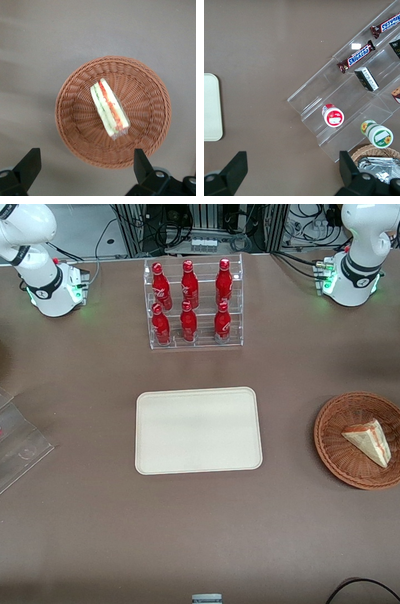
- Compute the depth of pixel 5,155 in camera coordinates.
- Close to 477 mm.
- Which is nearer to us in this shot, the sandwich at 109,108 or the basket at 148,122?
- The sandwich, it seems.
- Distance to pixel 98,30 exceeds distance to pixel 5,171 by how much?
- Pixel 98,30 is farther by 321 mm.
